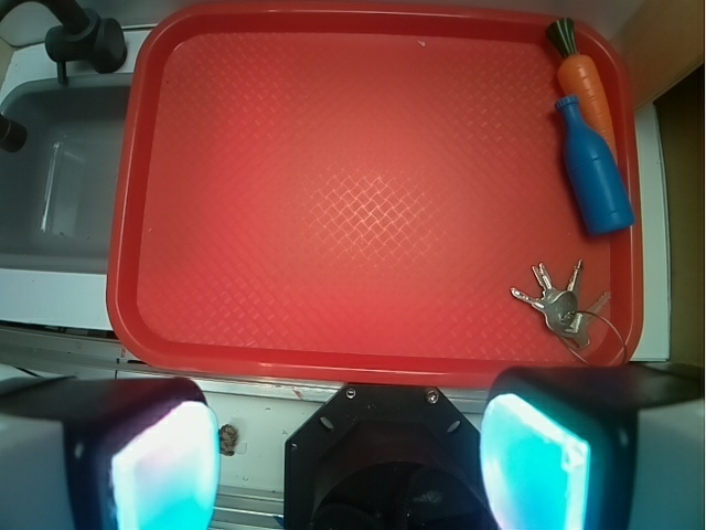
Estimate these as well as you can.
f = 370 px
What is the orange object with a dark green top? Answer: a toy carrot
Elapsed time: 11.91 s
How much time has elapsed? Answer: The elapsed time is 11.91 s.
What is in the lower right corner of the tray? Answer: a bunch of keys
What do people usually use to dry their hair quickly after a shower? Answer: a hair dryer
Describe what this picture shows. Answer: A red tray with a toy carrot, a blue bottle and a bunch of keys along its right side, next to a grey sink, with gripper parts along the bottom edge.
Estimate the distance that separates the surface at (117, 204) and the blue bottle located at (596, 170). Use a full sentence. Answer: The direct distance between the surface at (117, 204) and the blue bottle located at (596, 170) works out to 37.5cm.
